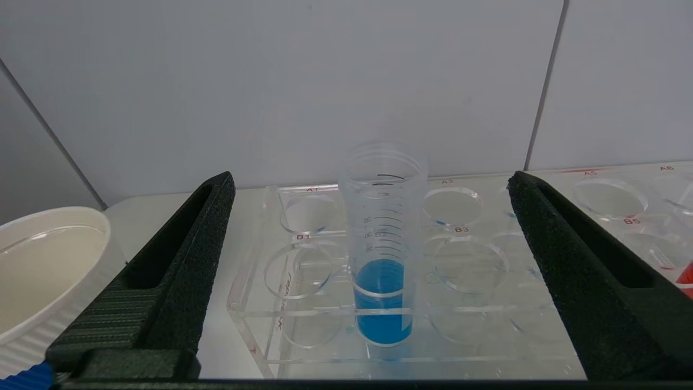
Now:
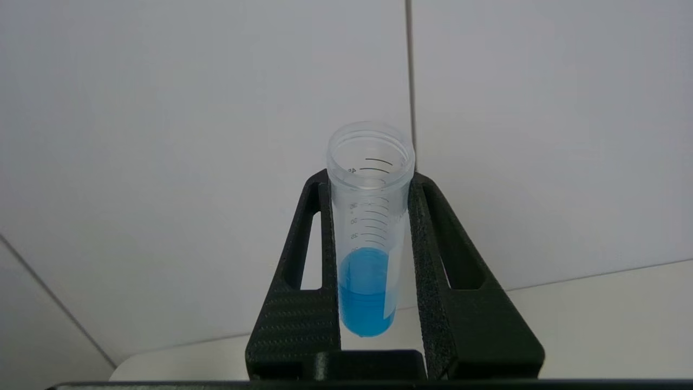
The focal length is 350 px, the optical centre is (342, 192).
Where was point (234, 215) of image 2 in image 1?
out of view
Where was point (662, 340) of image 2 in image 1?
out of view
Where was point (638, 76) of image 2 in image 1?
out of view
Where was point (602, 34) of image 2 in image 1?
out of view
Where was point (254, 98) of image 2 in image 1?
out of view
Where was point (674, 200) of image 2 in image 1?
out of view
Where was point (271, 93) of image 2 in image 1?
out of view
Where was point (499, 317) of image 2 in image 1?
on the gripper
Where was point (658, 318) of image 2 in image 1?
out of view
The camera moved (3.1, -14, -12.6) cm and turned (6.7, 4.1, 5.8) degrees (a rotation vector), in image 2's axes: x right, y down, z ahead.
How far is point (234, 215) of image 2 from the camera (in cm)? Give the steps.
In image 1: out of view, so can't triangulate
Estimated depth ~ 34.6 cm
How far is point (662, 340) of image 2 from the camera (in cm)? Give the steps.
In image 1: out of view, so can't triangulate
Estimated depth ~ 37.6 cm
